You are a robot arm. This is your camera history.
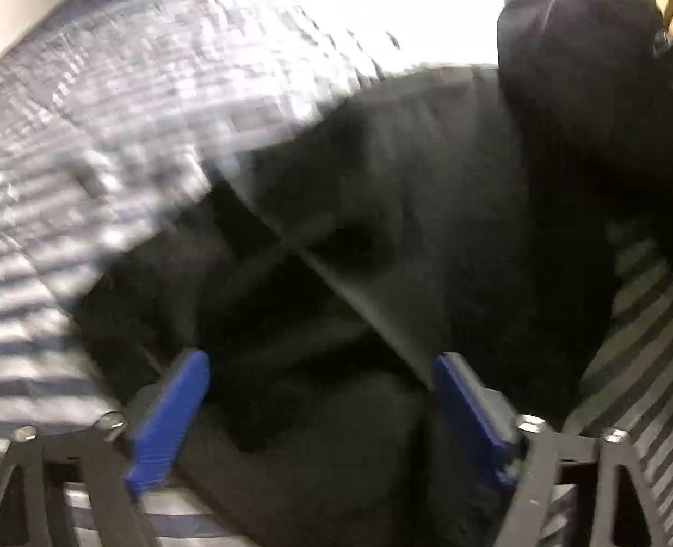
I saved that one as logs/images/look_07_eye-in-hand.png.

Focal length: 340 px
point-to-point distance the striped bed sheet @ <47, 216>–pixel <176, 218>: 10.3 centimetres
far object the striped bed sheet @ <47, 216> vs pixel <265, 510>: the striped bed sheet @ <47, 216>
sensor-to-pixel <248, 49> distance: 22.8 centimetres
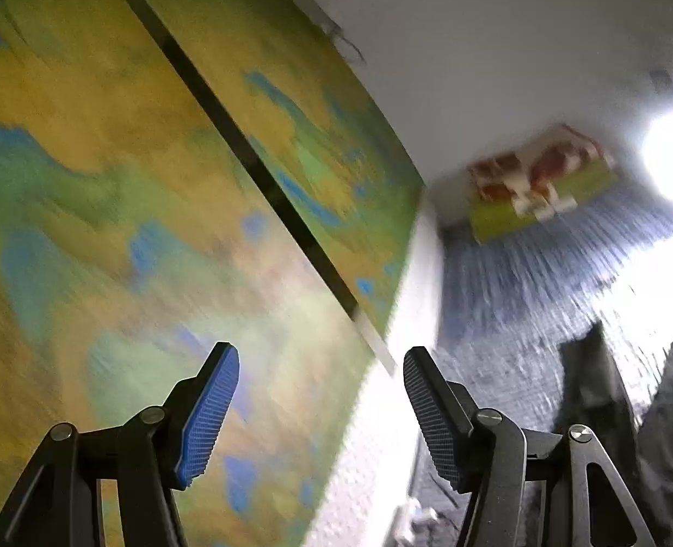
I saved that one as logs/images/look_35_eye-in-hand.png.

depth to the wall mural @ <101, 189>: 39.0 centimetres
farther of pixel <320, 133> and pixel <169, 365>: pixel <320, 133>
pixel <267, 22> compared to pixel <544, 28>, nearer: pixel <267, 22>
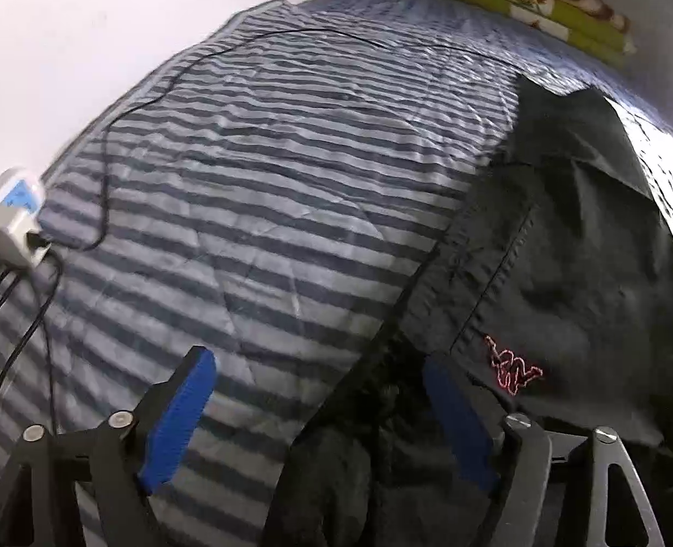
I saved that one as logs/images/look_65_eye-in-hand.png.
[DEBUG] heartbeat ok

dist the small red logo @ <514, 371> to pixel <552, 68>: 70.2 centimetres
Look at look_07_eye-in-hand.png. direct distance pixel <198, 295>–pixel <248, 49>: 21.6 centimetres
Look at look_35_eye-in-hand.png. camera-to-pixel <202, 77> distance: 65.9 centimetres
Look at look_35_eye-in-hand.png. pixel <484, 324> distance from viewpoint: 123.7 centimetres
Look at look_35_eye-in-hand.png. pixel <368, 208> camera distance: 115.8 centimetres
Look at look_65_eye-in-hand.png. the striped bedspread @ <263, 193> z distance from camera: 23.3 centimetres
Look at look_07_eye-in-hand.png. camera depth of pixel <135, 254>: 15.2 centimetres
